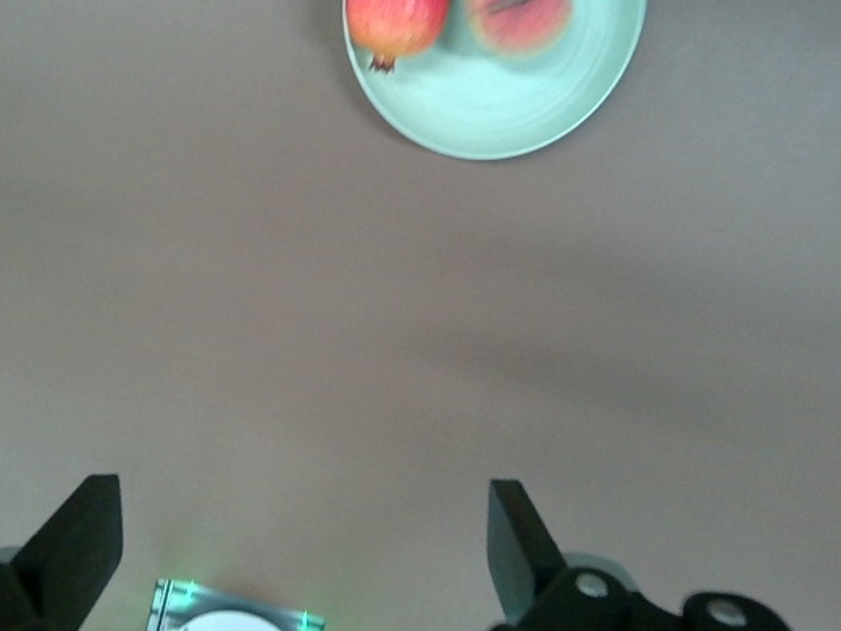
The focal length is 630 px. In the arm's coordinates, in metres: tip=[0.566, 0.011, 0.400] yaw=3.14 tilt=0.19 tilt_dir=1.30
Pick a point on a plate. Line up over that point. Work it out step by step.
Plate: pixel (509, 118)
Where the gripper would land: (356, 200)
Gap right in the picture ≈ 0.126 m
Gap up in the picture ≈ 0.069 m
Picture right, in the arm's axes = (cos(yaw), sin(yaw)) = (cos(3.14), sin(3.14)) = (-1.000, 0.002)
Picture up, in the arm's axes = (-sin(yaw), cos(yaw)) = (-0.002, -1.000)
Move = gap right × picture right + gap up × picture up = 0.126 × (-1.000, 0.002) + 0.069 × (-0.002, -1.000) = (-0.126, -0.069) m
Target = tip + move = (0.566, 0.011) + (-0.126, -0.069) = (0.440, -0.058) m
Distance to move = √((-0.126)² + (-0.069)²) = 0.144 m
Lined up before the move (within 0.02 m)? 0.144 ≥ 0.02, so no
